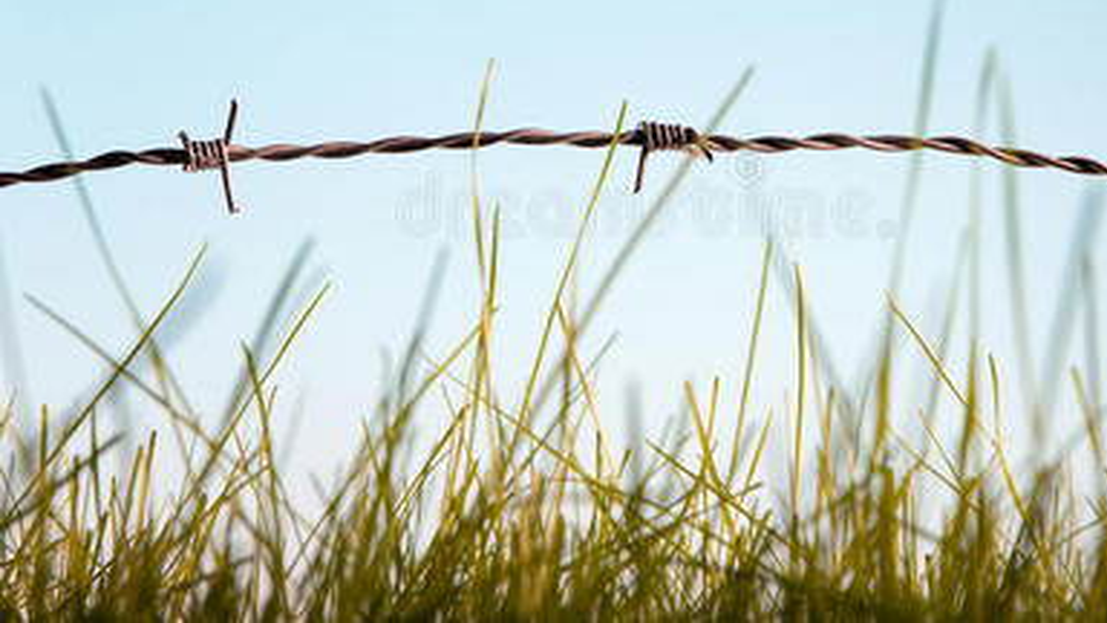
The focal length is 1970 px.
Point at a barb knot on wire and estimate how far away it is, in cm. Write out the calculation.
Location: (211, 154)
Opposite edges: (229, 102), (229, 211)
Apparent size = 211 − 102 = 109 px
True size ≈ 3.0 cm
Depth = focal length × true size ÷ apparent size = 1970 × 3.0 ÷ 109 = 54.2 cm
